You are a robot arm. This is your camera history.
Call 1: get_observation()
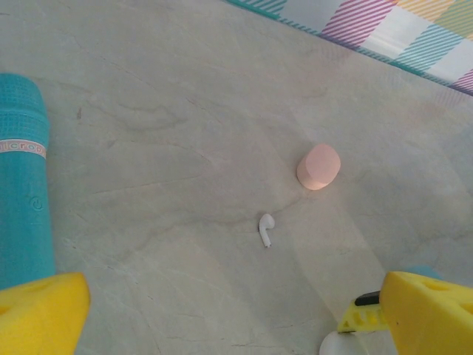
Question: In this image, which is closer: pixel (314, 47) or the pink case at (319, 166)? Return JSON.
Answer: {"value": "pink case at (319, 166)"}

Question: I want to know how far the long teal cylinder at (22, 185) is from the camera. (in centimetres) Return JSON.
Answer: {"value_cm": 20.2}

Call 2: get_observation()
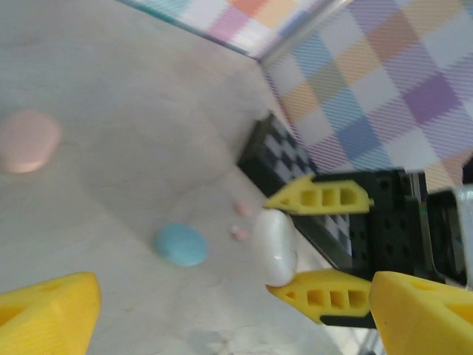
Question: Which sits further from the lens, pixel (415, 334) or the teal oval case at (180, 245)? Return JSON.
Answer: {"value": "teal oval case at (180, 245)"}

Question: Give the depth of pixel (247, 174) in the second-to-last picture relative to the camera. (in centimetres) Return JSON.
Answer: {"value_cm": 31.8}

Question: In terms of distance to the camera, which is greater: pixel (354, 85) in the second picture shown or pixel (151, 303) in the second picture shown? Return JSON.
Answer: {"value": "pixel (354, 85) in the second picture shown"}

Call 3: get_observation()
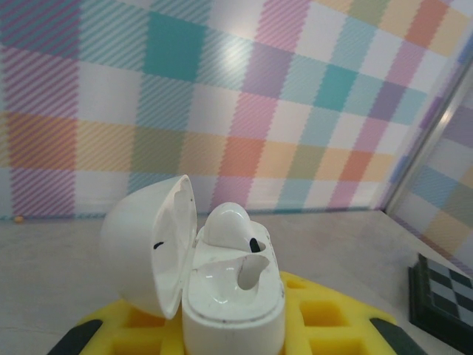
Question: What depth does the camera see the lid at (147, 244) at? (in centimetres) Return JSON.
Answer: {"value_cm": 5.2}

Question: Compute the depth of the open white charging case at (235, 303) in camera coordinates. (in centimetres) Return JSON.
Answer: {"value_cm": 5.4}

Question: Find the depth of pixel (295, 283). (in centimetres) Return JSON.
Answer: {"value_cm": 7.6}

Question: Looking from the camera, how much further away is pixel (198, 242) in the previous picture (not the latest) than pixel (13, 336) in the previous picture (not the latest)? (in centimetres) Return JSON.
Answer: {"value_cm": 27.7}

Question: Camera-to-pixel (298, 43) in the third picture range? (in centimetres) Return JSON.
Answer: {"value_cm": 52.9}

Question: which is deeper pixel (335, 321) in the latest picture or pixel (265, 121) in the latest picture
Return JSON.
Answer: {"value": "pixel (265, 121) in the latest picture"}

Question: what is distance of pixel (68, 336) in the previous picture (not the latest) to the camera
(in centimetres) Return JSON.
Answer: {"value_cm": 7.9}

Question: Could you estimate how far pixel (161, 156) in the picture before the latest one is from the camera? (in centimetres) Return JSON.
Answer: {"value_cm": 39.1}

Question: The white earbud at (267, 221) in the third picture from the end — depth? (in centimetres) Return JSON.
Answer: {"value_cm": 30.0}

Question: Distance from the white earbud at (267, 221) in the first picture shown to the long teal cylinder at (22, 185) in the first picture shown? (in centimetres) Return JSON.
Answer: {"value_cm": 21.1}

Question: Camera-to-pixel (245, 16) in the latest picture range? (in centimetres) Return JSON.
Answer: {"value_cm": 47.0}

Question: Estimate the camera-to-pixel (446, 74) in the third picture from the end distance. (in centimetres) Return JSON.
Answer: {"value_cm": 61.5}

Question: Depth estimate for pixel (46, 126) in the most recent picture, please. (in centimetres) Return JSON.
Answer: {"value_cm": 43.1}

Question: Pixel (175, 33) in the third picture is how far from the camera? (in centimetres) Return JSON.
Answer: {"value_cm": 44.1}

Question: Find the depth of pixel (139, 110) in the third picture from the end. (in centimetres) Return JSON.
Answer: {"value_cm": 30.3}

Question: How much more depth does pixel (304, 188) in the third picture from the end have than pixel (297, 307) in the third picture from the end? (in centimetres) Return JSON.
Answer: {"value_cm": 6.5}

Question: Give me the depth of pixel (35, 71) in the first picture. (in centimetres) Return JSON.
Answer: {"value_cm": 27.8}

